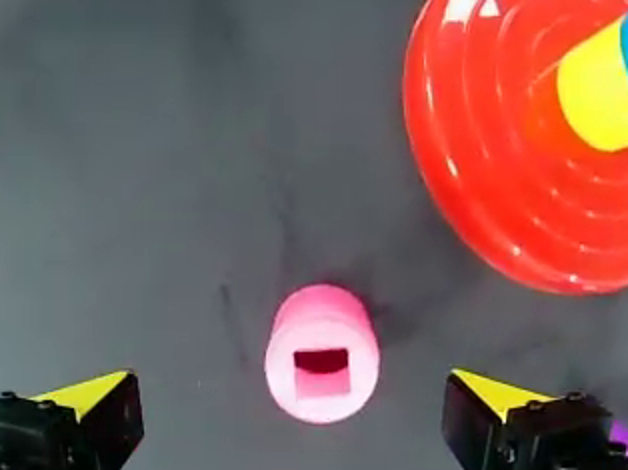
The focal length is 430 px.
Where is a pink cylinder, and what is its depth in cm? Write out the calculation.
Pixel: (323, 349)
Opposite edges: (267, 354), (379, 354)
Span in pixels = 379 - 267 = 112 px
Real span ≈ 3.3 cm
Depth = focal length · real span / span in pixels = 430 · 3.3 / 112 = 12.7 cm
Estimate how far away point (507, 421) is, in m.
0.074
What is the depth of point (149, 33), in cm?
17.6
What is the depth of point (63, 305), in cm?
17.8
